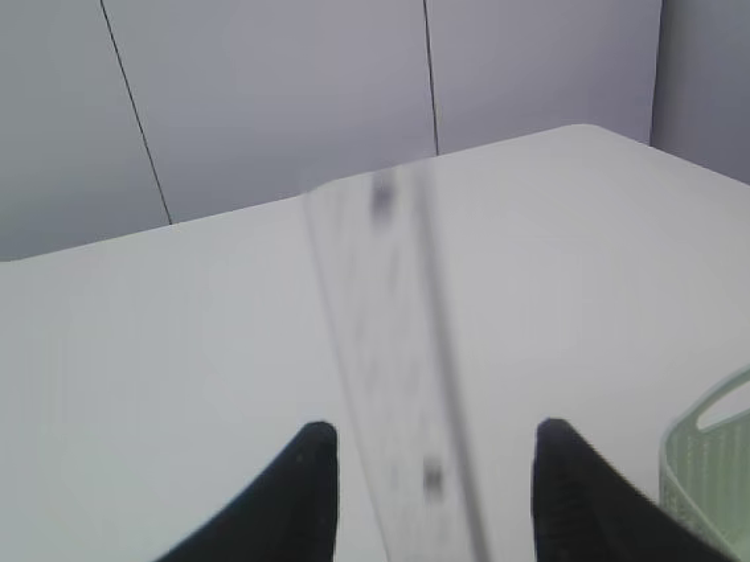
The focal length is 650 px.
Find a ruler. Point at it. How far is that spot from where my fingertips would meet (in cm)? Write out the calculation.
Where the fingertips would meet: pixel (437, 466), depth ≈ 12.0 cm
Ruler: pixel (375, 245), depth ≈ 68.2 cm
Forward = object depth − fingertip depth = 68.2 − 12.0 = 56.2 cm
Right of the fingertips ≈ -5.5 cm
Down from the fingertips ≈ -8.4 cm
Total distance = √(forward² + right² + down²) = √(56.2² + (-5.5)² + (-8.4)²) = 57.1 cm
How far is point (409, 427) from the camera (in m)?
0.440
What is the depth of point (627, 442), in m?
0.411
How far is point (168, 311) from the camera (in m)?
0.602
